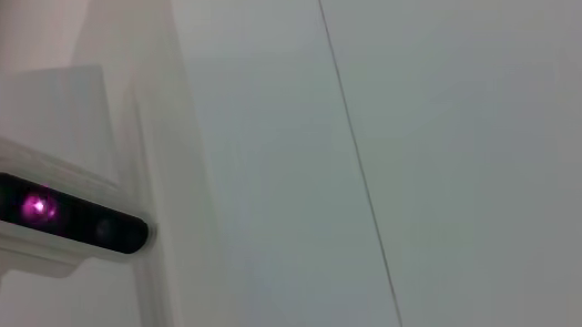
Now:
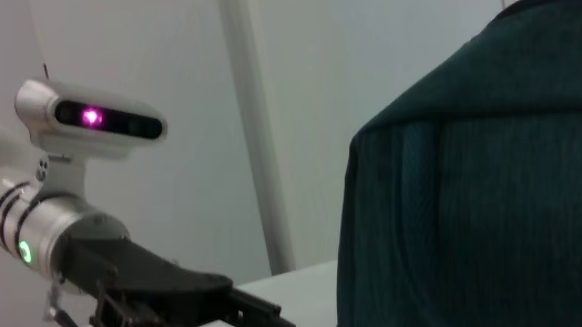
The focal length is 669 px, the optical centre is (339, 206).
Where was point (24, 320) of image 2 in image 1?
out of view
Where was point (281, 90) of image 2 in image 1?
out of view
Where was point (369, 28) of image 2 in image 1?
out of view
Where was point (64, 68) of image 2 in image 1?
out of view
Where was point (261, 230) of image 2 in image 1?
out of view
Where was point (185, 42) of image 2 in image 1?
out of view
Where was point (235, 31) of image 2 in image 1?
out of view
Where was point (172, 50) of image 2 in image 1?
out of view
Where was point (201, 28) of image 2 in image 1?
out of view
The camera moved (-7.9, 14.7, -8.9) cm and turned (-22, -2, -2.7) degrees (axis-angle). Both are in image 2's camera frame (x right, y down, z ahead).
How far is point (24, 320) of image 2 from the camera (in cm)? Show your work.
Same point in image 1: out of view, so can't triangulate
Depth ~ 138.0 cm
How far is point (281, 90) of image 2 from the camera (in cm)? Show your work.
Same point in image 1: out of view, so can't triangulate
Depth ~ 123.8 cm
